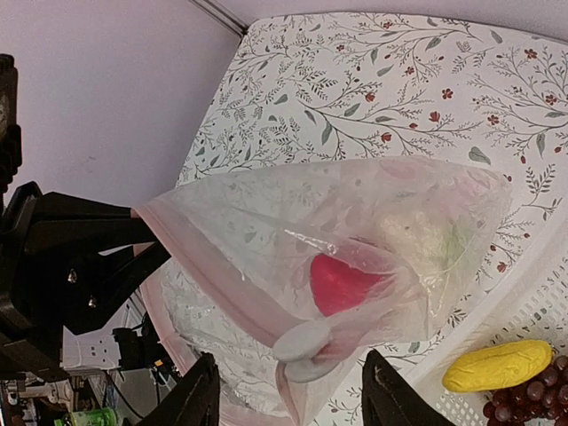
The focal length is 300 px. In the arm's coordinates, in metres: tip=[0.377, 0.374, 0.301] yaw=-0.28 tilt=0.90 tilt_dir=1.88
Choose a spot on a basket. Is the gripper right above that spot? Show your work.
Basket: at (525, 306)
Where the gripper would land: (430, 304)
Offset right in the image ≈ 0.116 m
Offset up in the image ≈ -0.016 m
Image right, in the arm's axes = (cos(yaw), sin(yaw)) = (cos(-0.28), sin(-0.28)) = (0.961, -0.276)
Image up, in the arm's axes = (-sin(yaw), cos(yaw)) = (0.276, 0.961)
Move = offset right · image right + offset up · image up = 0.116 · (0.961, -0.276) + (-0.016) · (0.276, 0.961) = (0.107, -0.047) m
Goal = tip + move = (0.377, 0.374) + (0.107, -0.047) = (0.484, 0.327) m
Distance to move = √(0.107² + (-0.047)²) = 0.117 m
Lined up (within 0.02 m)? 0.117 ≥ 0.02, so no
